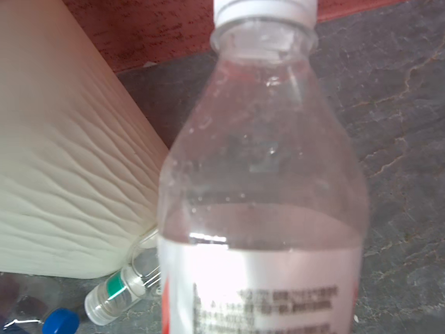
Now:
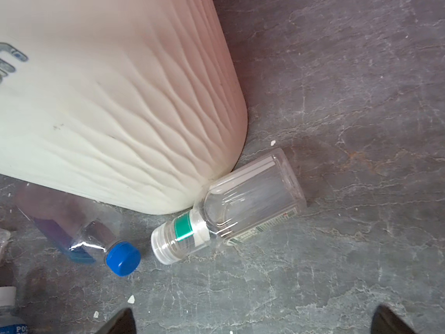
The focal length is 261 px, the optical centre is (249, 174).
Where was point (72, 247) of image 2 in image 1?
[5, 327]
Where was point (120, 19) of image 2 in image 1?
[20, 126]
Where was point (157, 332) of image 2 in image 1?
out of view
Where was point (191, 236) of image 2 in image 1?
[125, 292]
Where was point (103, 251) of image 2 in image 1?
[39, 323]
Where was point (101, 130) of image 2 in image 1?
[14, 211]
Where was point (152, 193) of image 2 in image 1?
[81, 258]
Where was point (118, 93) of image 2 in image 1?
[26, 179]
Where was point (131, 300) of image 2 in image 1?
out of view
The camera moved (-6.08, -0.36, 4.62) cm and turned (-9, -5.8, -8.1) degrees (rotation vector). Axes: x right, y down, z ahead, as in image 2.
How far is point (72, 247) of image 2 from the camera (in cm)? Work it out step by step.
Match in image 1: (5, 327)
Lens distortion: small, but non-square pixels can throw off triangulation
Estimated depth ≈ 27.6 cm
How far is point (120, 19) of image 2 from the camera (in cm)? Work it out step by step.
Match in image 1: (20, 126)
Lens distortion: small, but non-square pixels can throw off triangulation
Estimated depth ≈ 13.0 cm
